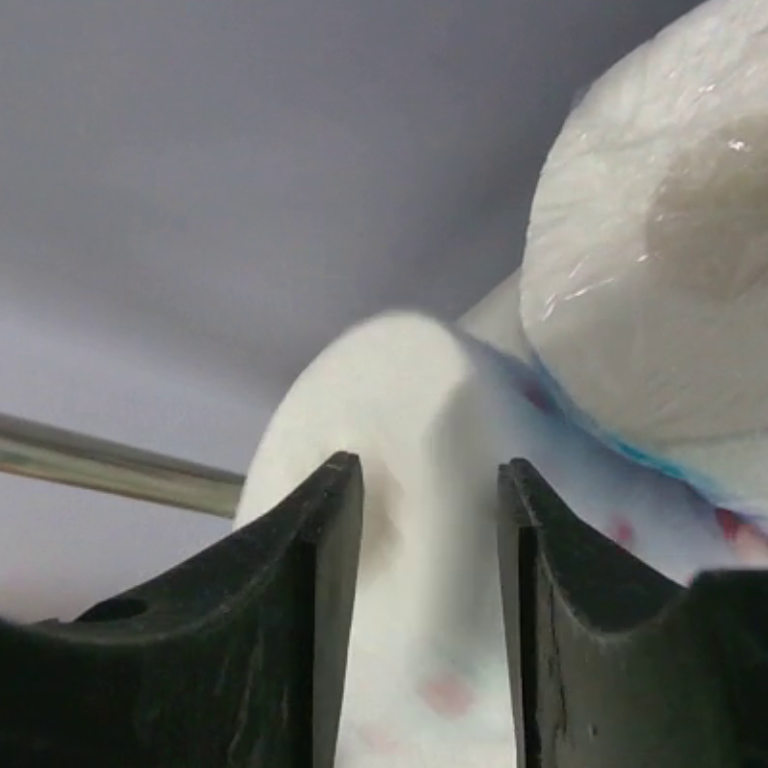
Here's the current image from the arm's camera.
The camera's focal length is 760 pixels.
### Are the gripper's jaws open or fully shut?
Open

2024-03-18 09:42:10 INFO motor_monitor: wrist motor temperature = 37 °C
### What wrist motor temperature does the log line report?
37 °C

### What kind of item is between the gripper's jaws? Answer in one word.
Roll

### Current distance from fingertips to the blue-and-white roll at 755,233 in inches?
3

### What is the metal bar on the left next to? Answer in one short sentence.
The metal bar is next to a white roll.

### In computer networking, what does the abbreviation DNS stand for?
Domain Name System

